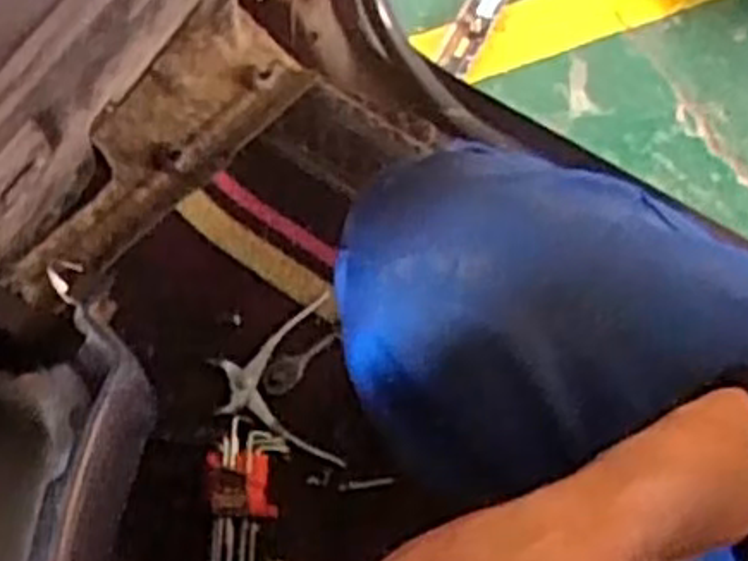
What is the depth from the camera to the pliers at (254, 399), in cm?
92.7
